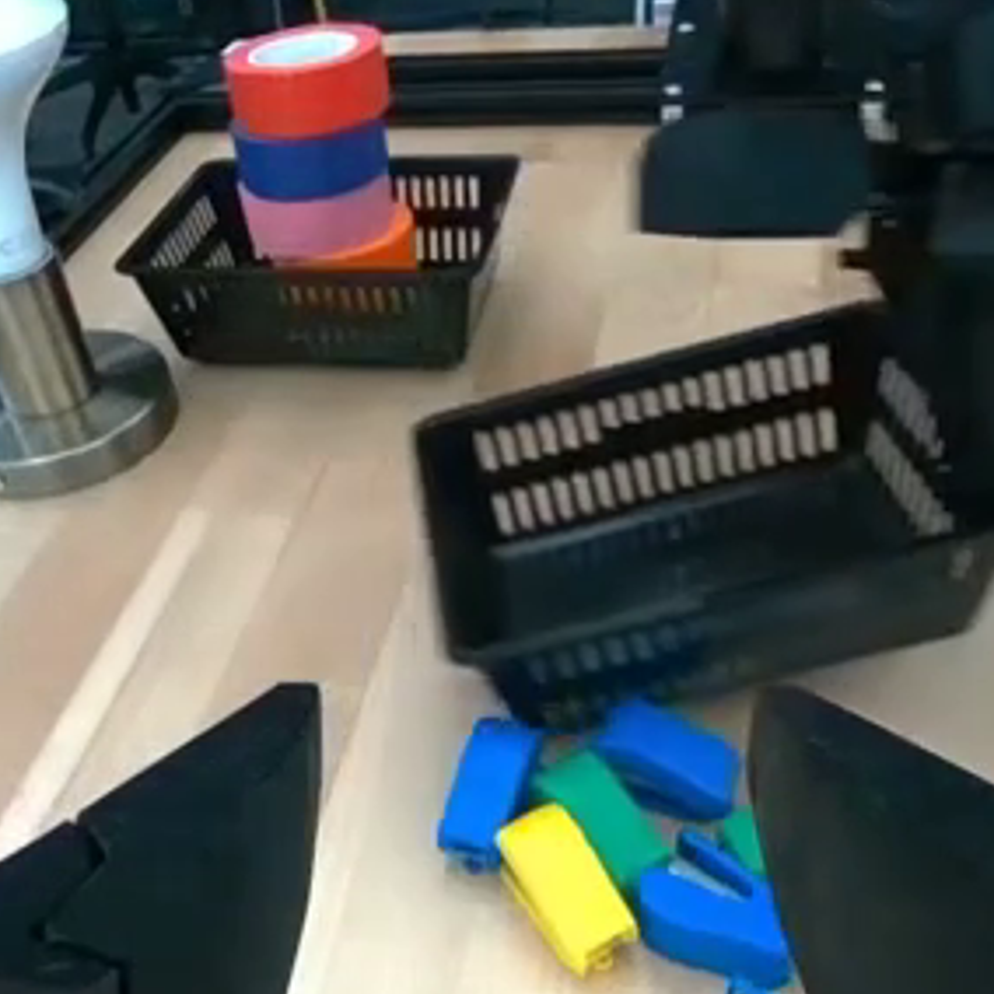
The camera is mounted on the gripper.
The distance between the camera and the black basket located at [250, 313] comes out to 484 mm.
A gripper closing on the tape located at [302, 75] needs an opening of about 61 mm.
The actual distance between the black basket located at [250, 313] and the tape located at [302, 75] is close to 101 mm.
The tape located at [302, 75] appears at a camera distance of 427 mm.
